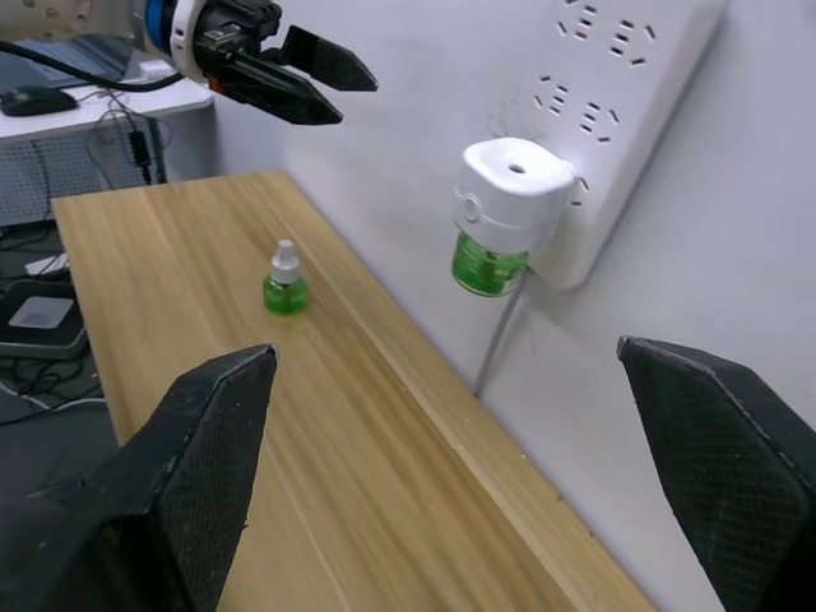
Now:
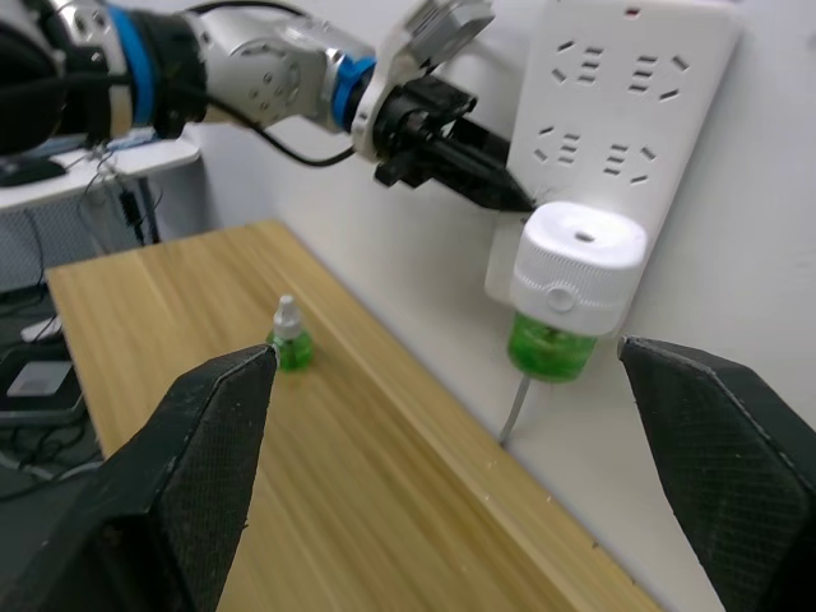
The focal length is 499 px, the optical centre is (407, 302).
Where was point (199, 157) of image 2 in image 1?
[211, 103]
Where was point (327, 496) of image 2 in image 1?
[308, 429]
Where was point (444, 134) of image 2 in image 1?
moved
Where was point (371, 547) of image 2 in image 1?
[346, 478]
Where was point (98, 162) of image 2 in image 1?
[110, 99]
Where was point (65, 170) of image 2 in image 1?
[76, 104]
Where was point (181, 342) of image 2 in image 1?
[180, 278]
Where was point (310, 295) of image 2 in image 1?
[309, 244]
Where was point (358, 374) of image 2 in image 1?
[349, 321]
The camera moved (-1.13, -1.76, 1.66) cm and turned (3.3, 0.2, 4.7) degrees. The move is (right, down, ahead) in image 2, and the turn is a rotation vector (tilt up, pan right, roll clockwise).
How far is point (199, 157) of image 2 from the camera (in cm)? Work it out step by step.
Same point in image 1: (211, 103)
Lens distortion: small
Without the rotation = (211, 103) rotated by (-3.3, -0.2, -4.7) degrees = (199, 152)
Shift in y = 152 − 157 = -5 px, too small to triangulate
Estimated depth ≈ 96.1 cm
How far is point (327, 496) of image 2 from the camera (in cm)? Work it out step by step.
Same point in image 1: (308, 429)
Lens distortion: small
Without the rotation = (308, 429) rotated by (-3.3, -0.2, -4.7) degrees = (317, 468)
Shift in y = 468 − 496 = -28 px
Pixels from centre = 468 − 302 = 166 px
Depth = (focal length × move down − pixels from centre × move ahead) ÷ shift = (499 × (-1.76) − 166 × 1.66) ÷ (-28) = (-878.24 − 275.56) ÷ (-28) = -1153.8 ÷ (-28) = 41.2 cm
